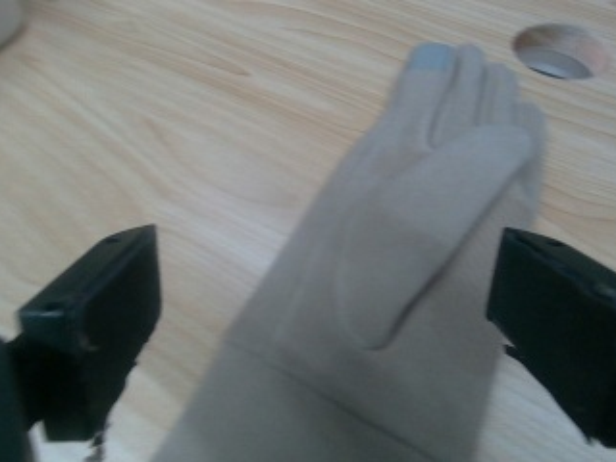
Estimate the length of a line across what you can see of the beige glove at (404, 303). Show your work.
Real size: about 8.7 cm
Edge pixels: (292, 240), (497, 357)
Size in the image = sqrt((497 - 292)^2 + (357 - 240)^2) = 236 px
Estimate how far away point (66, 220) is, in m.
0.193
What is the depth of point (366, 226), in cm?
16.5
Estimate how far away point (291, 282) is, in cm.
16.5
